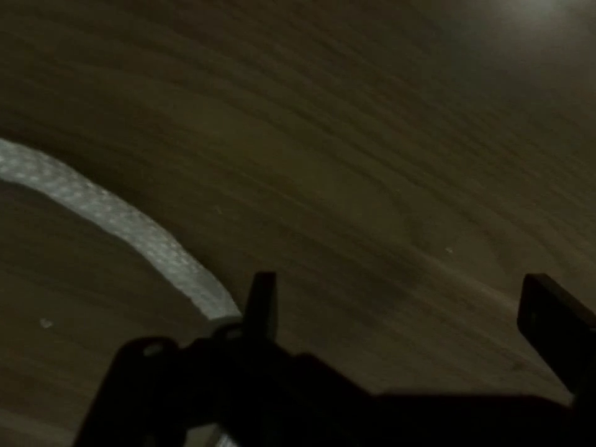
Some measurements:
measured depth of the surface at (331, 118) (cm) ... 17.6
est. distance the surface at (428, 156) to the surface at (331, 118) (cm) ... 4.3
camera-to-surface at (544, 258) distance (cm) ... 20.5
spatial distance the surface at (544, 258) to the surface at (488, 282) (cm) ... 2.7
